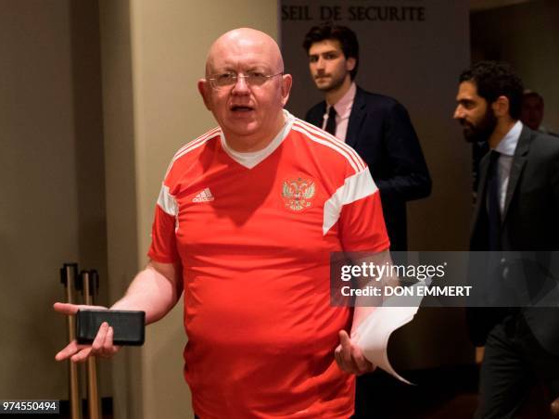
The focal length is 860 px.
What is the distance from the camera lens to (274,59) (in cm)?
213

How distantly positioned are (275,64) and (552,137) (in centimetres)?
158

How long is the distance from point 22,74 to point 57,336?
1265 mm

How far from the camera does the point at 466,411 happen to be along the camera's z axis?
4700mm

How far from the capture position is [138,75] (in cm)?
290

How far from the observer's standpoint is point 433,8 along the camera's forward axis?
529 cm

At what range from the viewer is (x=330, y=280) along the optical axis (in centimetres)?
215

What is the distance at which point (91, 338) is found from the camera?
2023 mm

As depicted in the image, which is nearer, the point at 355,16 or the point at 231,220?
the point at 231,220

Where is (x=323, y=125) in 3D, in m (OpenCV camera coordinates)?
(0.20, -0.37, 3.80)

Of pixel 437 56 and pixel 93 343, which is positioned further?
pixel 437 56

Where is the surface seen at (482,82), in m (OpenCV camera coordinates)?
(0.88, -0.55, 3.74)

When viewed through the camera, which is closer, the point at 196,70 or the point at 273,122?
the point at 273,122

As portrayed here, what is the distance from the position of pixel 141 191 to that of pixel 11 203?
4.41 ft

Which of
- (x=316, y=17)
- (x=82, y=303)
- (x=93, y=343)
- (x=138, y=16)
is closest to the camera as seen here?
(x=93, y=343)

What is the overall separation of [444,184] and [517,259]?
2.19 m

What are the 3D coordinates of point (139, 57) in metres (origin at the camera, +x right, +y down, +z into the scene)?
(-0.47, -0.51, 2.89)

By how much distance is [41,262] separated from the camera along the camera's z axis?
4.07 m

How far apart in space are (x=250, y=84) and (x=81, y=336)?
2.38ft

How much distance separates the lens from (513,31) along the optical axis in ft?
24.2

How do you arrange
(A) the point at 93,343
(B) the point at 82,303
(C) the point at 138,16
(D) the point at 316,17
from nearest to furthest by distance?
(A) the point at 93,343 → (C) the point at 138,16 → (B) the point at 82,303 → (D) the point at 316,17

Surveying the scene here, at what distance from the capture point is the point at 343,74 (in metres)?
3.85

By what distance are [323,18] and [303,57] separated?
0.26m
